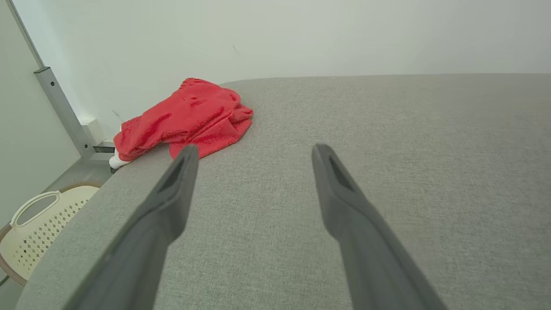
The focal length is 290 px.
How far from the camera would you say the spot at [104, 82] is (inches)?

32.3

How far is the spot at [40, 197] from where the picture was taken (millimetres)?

632

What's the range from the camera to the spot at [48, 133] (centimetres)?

75.9

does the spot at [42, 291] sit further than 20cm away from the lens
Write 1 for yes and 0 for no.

1

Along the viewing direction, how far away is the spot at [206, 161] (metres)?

0.339

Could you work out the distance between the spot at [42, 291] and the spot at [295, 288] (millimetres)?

238

